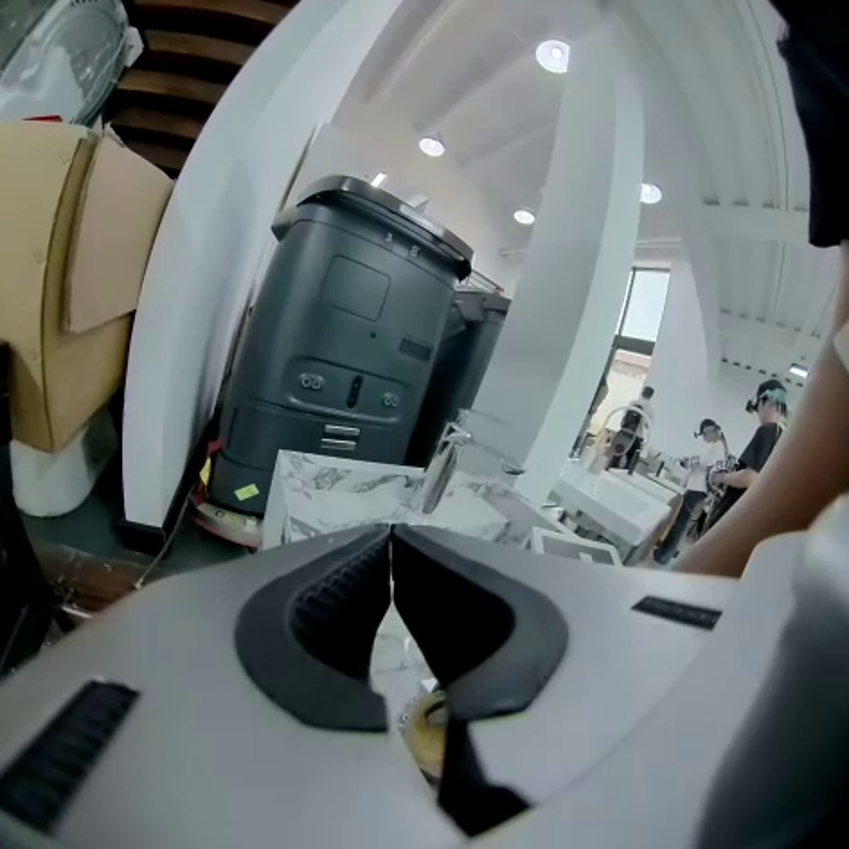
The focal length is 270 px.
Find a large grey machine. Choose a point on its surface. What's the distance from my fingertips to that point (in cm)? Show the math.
Where the fingertips would meet: pixel (407, 518), depth ≈ 11.0 cm
Large grey machine: pixel (351, 340), depth ≈ 66.0 cm
Forward = object depth - fingertip depth = 66.0 - 11.0 = 55.0 cm
Right of the fingertips ≈ -9.9 cm
Down from the fingertips ≈ -18.3 cm
Distance = √(forward² + right² + down²) = √(55.0² + (-9.9)² + (-18.3)²) = 58.8 cm
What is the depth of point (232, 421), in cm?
64.4
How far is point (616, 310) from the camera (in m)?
0.593
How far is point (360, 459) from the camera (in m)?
0.768
